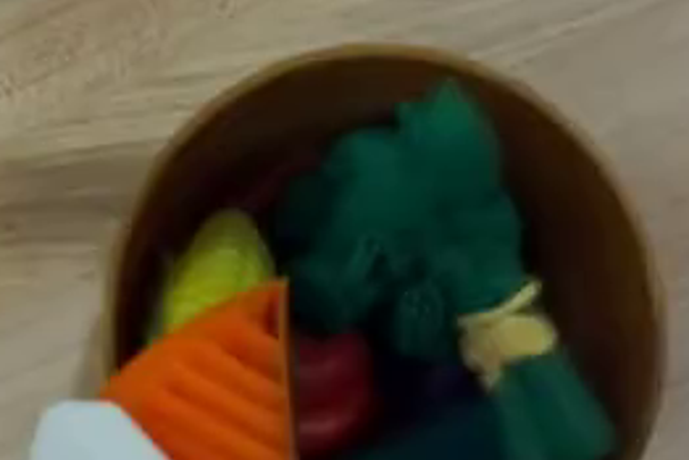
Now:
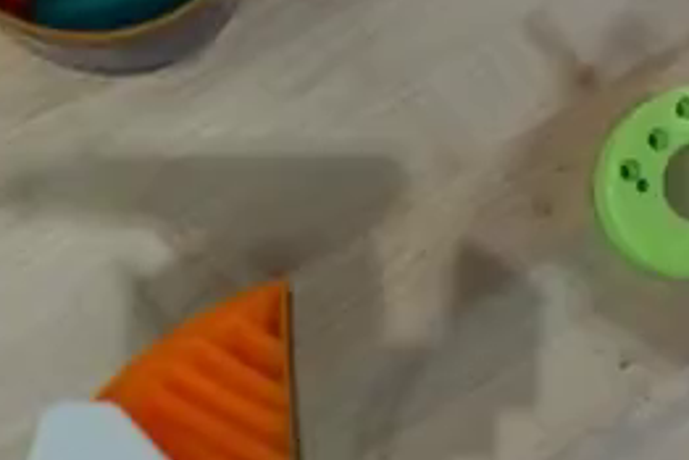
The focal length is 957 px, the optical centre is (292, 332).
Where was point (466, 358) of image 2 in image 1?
out of view
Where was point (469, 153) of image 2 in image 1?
out of view
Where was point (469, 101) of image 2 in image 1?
out of view
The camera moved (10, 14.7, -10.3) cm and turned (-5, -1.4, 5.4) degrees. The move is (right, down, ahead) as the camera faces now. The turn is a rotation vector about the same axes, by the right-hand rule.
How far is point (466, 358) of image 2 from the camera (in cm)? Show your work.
Same point in image 1: out of view, so can't triangulate
Estimated depth ~ 44.8 cm
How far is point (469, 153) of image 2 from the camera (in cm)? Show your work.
Same point in image 1: out of view, so can't triangulate
Estimated depth ~ 44.3 cm
